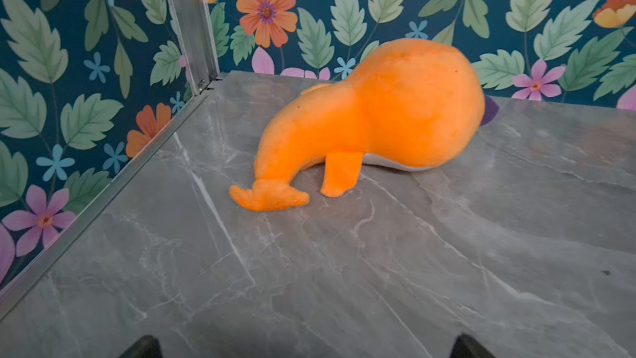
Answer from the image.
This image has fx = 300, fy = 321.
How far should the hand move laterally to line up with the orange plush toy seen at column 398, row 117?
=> 6.7 cm right
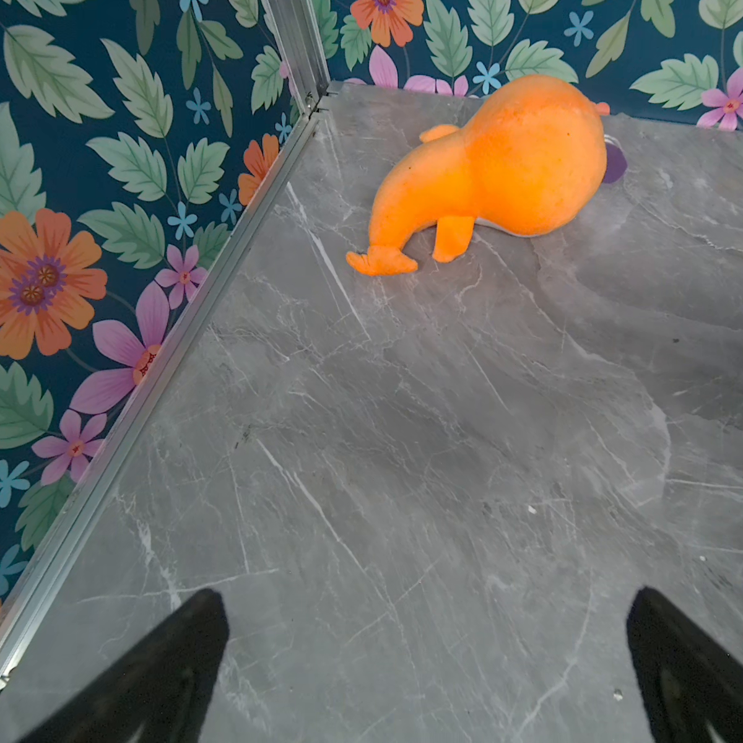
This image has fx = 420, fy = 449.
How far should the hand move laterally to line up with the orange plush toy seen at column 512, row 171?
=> 6.0 cm right
